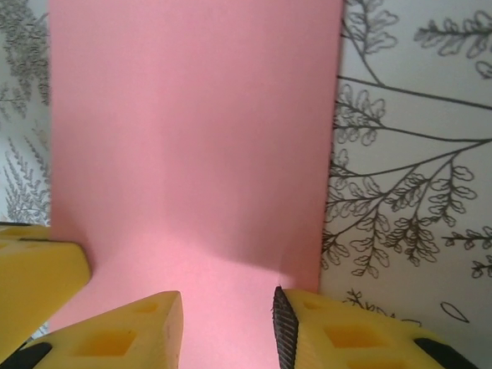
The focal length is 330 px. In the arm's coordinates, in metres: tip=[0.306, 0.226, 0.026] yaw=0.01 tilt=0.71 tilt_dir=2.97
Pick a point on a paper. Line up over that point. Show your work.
Paper: pixel (195, 130)
Where the gripper would land: (259, 279)
Offset right in the image ~ -0.024 m
Offset up in the image ~ 0.046 m
Image right, in the arm's axes = (cos(yaw), sin(yaw)) = (cos(0.01), sin(0.01)) = (1.000, 0.010)
Image up, in the arm's axes = (-sin(yaw), cos(yaw)) = (-0.010, 1.000)
Move = offset right * image right + offset up * image up = -0.024 * (1.000, 0.010) + 0.046 * (-0.010, 1.000) = (-0.024, 0.046) m
Target = tip + move = (0.306, 0.226) + (-0.024, 0.046) = (0.282, 0.272) m
Distance to move = sqrt((-0.024)**2 + 0.046**2) = 0.052 m
Lined up before moving (within 0.02 m)? 0.052 >= 0.02, so no
